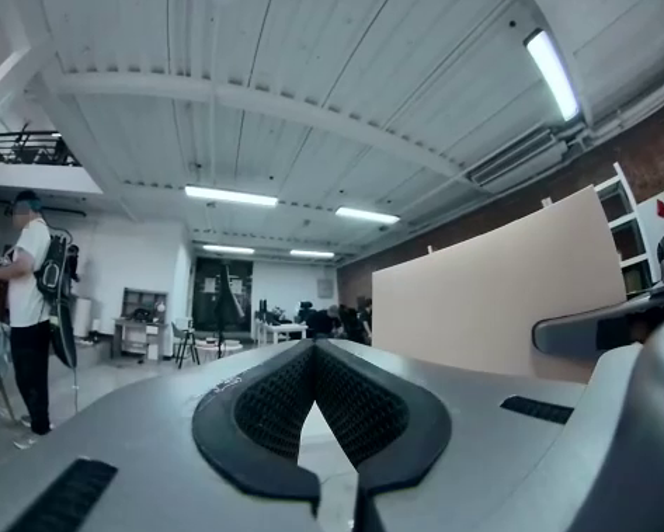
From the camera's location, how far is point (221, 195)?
2.384m

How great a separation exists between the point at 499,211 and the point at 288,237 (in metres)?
4.479

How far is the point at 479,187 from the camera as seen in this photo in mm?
2989

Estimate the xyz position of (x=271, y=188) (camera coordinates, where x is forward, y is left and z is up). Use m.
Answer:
(3.072, 0.937, 1.203)

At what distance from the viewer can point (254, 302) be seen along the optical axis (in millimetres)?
4775

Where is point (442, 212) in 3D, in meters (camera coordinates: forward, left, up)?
(4.153, -2.346, 1.064)

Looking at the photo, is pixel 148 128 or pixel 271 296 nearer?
pixel 148 128

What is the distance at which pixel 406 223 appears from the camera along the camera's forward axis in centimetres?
465.9

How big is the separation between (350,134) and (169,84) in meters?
1.742

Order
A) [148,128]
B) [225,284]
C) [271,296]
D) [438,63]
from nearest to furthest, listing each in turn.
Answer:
[225,284] → [438,63] → [148,128] → [271,296]

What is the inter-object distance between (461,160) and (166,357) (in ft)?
19.733

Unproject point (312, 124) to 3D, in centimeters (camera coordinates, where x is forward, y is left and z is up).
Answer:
(172.7, 16.4, 133.7)

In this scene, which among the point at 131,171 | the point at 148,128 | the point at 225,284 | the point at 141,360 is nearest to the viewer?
the point at 225,284

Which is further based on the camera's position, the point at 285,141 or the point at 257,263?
the point at 257,263

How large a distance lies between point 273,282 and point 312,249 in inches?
49.99

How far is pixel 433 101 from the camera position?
167.0cm

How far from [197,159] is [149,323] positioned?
3002 millimetres

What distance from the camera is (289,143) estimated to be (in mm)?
2171

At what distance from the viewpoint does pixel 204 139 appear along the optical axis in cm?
189.0

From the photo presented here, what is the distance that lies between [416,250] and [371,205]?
64.12 inches

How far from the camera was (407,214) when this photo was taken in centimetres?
417.6

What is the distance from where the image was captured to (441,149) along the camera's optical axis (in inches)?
94.12

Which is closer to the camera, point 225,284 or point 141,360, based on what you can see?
point 225,284
